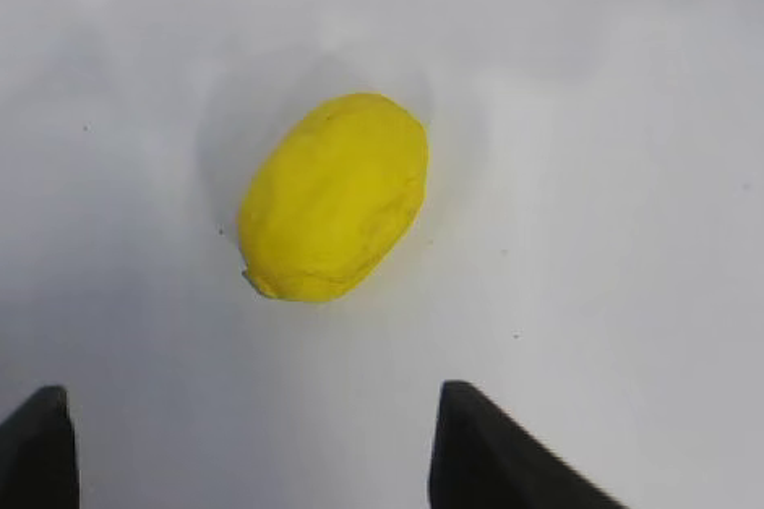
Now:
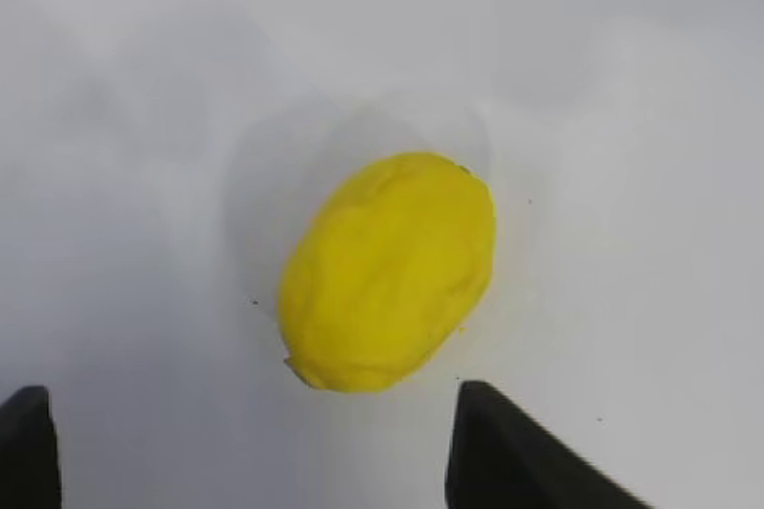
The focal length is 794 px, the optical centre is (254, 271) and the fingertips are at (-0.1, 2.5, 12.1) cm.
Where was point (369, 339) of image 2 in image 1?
[312, 248]
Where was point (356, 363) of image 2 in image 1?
[301, 270]
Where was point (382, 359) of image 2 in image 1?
[323, 266]
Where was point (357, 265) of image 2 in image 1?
[308, 183]
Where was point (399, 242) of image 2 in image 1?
[343, 164]
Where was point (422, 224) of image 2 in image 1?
[363, 150]
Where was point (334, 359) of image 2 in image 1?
[283, 265]
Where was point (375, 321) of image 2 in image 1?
[321, 230]
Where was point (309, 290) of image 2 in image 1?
[263, 206]
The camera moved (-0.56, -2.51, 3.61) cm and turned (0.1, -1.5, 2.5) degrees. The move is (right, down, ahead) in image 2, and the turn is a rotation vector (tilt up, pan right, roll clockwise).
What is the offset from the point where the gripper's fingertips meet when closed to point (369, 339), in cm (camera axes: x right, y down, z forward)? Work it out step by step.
Match in image 1: (312, 248)
Lens distortion: small
Without the rotation = (312, 248) rotated by (-0.1, 1.5, -2.5) degrees = (332, 246)
Parallax in y = 246 - 339 = -93 px
Pixels from centre = 246 - 271 = -25 px
Depth = (focal length * move down - pixels from centre * move ahead) / parallax = (794 * (-2.51) - (-25) * 3.61) / (-93) = (-1992.94 - (-90.25)) / (-93) = -1902.69 / (-93) = 20.5 cm
Right of the camera = (x - centre x) * depth / focal length = (369 - 254) * 20.5 / 794 = 3.0 cm
Down from the camera = (y - centre y) * depth / focal length = (339 - 271) * 20.5 / 794 = 1.8 cm
Offset = (right, down, depth) - fingertips = (3.0, 1.8, 20.5) - (-0.1, 2.5, 12.1) = (3.1, -0.7, 8.4) cm
Would the fingertips close on that exact spot? no
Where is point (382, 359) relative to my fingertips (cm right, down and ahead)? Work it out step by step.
Match in image 1: (323, 266)
Lens distortion: small
Without the rotation = (323, 266) rotated by (-0.1, 1.5, -2.5) degrees = (344, 264)
Parallax in y = 264 - 359 = -95 px
Pixels from centre = 264 - 271 = -7 px
Depth = (focal length * move down - pixels from centre * move ahead) / parallax = (794 * (-2.51) - (-7) * 3.61) / (-95) = (-1992.94 - (-25.27)) / (-95) = -1967.67 / (-95) = 20.7 cm
Right of the camera = (x - centre x) * depth / focal length = (382 - 254) * 20.7 / 794 = 3.3 cm
Down from the camera = (y - centre y) * depth / focal length = (359 - 271) * 20.7 / 794 = 2.3 cm
Offset = (right, down, depth) - fingertips = (3.3, 2.3, 20.7) - (-0.1, 2.5, 12.1) = (3.4, -0.2, 8.6) cm
Would the fingertips close on that exact spot? no
